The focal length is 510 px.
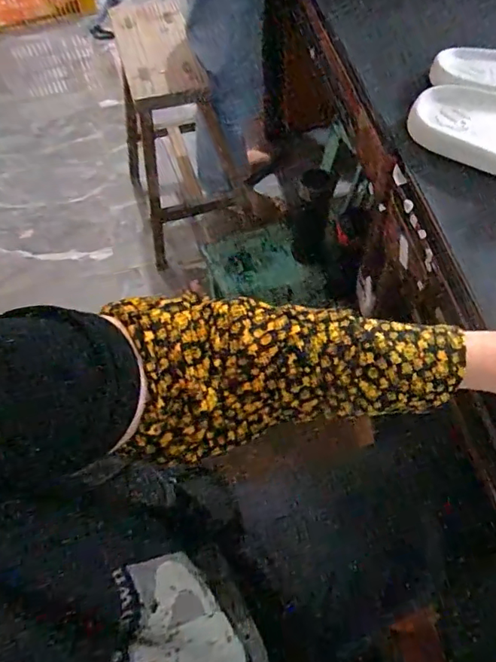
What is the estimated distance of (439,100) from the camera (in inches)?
19.32

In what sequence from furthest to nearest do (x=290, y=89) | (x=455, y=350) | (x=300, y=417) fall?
1. (x=290, y=89)
2. (x=300, y=417)
3. (x=455, y=350)

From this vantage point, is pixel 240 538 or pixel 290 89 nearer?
pixel 240 538

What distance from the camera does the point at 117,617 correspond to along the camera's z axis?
271 mm

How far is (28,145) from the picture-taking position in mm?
1879

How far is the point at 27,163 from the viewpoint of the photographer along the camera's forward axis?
1.801 m

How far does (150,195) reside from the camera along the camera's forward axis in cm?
151.5

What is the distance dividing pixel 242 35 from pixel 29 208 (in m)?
0.913

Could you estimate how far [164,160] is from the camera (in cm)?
159.6

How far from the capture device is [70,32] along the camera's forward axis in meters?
2.345

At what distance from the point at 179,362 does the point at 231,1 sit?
941mm

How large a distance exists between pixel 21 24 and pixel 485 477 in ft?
9.165

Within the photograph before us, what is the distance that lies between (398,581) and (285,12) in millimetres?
1071

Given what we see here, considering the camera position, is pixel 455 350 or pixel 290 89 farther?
pixel 290 89

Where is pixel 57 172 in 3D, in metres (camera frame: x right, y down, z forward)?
(-0.622, -0.534, 1.763)

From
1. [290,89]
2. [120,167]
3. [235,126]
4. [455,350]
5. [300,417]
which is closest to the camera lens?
[455,350]

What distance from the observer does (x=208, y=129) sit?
1517mm

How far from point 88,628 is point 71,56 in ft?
8.955

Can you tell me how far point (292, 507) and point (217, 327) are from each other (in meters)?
0.206

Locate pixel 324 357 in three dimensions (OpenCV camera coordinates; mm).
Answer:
(53, 17, 347)

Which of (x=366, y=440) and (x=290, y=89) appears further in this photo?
(x=290, y=89)

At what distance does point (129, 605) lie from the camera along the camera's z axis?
0.276m

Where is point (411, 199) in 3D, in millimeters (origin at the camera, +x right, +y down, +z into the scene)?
(167, -134, 495)
